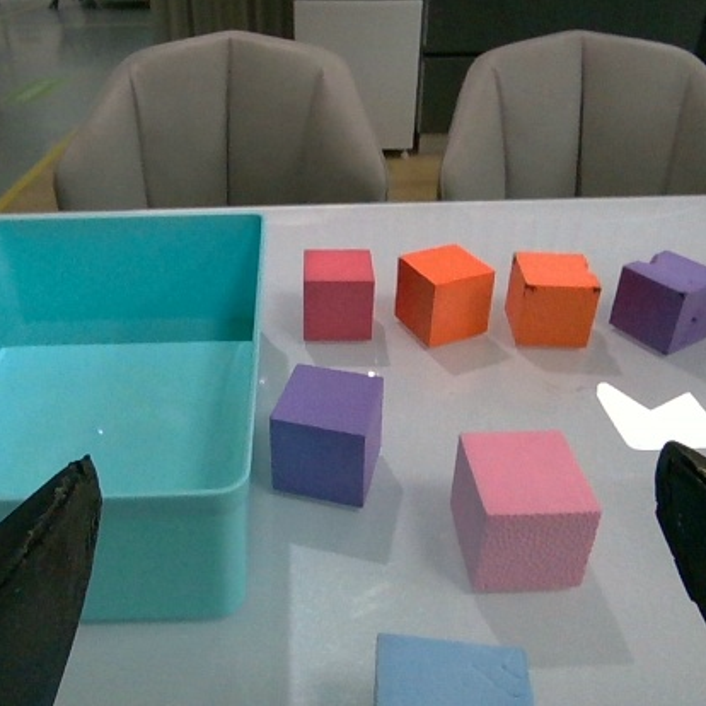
Q1. Next target the blue block at column 420, row 671: what gripper-frame move gets the fingertips there?
A1. Right: 0.040 m, then down: 0.188 m, then forward: 0.082 m.

